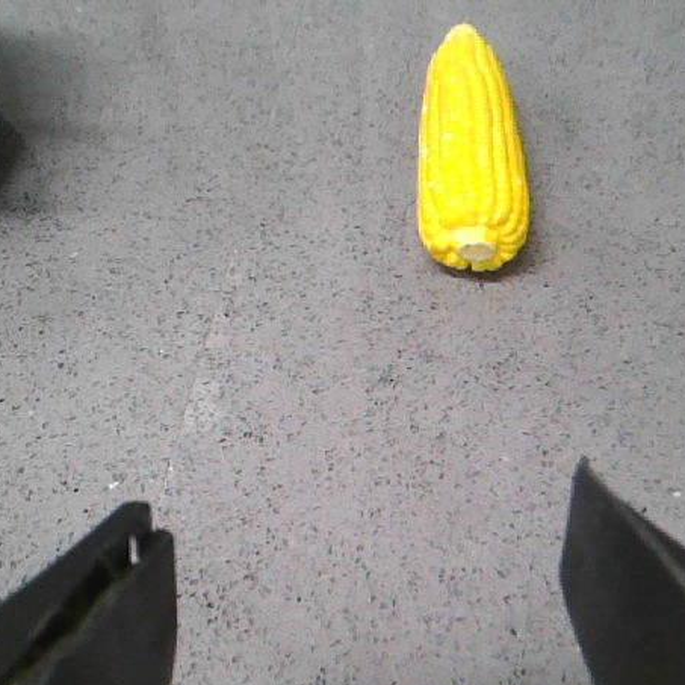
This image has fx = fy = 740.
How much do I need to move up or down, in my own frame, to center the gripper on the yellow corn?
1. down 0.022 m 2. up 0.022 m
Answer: 2.
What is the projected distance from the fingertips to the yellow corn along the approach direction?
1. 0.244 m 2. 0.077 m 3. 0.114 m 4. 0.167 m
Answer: 1.
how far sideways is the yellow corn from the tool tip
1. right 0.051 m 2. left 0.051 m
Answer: 1.
